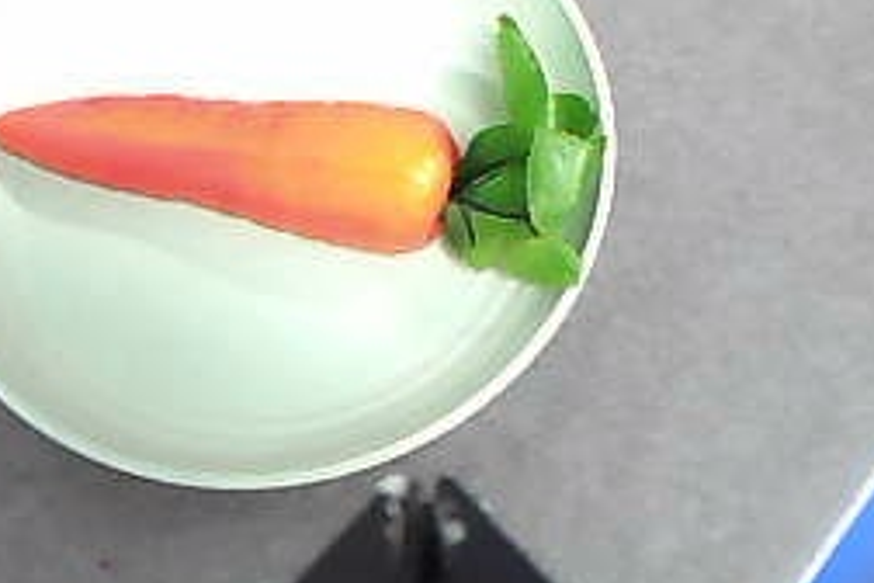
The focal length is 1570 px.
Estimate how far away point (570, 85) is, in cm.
45.8
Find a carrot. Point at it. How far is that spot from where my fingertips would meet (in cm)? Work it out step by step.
Where the fingertips would meet: at (420, 532), depth: about 13.3 cm
Carrot: at (352, 175), depth: about 43.1 cm
Forward = object depth - fingertip depth = 43.1 - 13.3 = 29.8 cm
Right of the fingertips: about -1.9 cm
Down from the fingertips: about -3.8 cm
Total distance = sqrt(forward^2 + right^2 + down^2) = sqrt(29.8^2 + (-1.9)^2 + (-3.8)^2) = 30.1 cm
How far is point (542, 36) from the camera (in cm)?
46.7
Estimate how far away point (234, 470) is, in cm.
41.5
